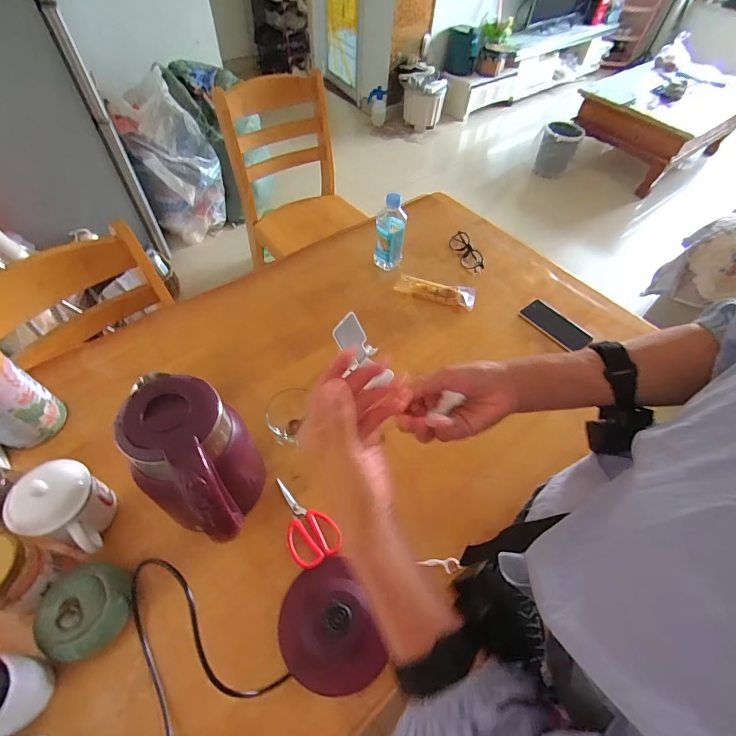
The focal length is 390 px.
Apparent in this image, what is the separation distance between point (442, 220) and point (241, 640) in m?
1.069

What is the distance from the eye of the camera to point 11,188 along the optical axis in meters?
1.604

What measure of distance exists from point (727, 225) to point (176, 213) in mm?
2781

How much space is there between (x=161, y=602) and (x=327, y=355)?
47.8 cm

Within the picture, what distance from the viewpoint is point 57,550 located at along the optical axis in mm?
569

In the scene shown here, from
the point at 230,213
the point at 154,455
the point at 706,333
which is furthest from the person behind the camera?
the point at 230,213

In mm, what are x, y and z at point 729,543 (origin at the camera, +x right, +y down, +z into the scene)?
(178, 87, 191)

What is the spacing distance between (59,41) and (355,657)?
2.134m

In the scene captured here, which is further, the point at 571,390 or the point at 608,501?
the point at 571,390

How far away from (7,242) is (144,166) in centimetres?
155.5

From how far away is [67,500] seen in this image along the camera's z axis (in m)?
0.509

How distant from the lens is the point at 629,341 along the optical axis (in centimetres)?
40.2

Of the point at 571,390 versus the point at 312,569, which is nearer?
the point at 571,390

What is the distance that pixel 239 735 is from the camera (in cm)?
45.4

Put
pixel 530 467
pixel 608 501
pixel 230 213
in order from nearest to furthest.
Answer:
pixel 608 501 < pixel 530 467 < pixel 230 213

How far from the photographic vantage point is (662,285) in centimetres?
178.2

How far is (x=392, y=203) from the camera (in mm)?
870

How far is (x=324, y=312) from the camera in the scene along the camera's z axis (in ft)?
2.868

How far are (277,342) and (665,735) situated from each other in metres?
0.777

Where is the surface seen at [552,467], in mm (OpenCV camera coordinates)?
(315, 170, 663)

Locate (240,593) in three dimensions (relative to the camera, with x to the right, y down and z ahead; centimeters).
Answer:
(-18.0, 31.8, 54.6)

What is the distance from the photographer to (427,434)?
399 millimetres
